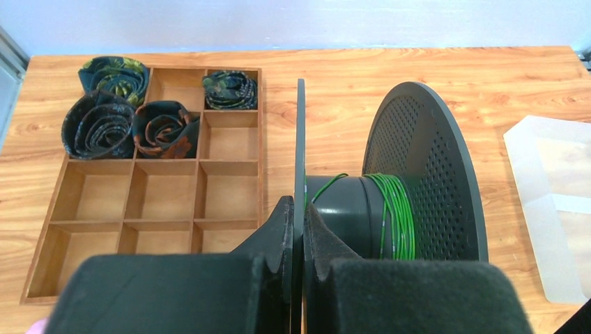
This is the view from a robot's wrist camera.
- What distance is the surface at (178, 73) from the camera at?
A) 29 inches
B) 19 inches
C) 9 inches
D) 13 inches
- B)
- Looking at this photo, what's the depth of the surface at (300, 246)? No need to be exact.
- 4 inches
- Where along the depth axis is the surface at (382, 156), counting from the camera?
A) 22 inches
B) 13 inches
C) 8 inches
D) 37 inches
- C)
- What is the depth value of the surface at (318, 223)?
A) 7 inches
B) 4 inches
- B)
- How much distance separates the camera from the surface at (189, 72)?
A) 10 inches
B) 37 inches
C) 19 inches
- C)
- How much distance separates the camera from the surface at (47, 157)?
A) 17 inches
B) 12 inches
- A)
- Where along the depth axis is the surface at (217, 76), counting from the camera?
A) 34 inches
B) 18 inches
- B)
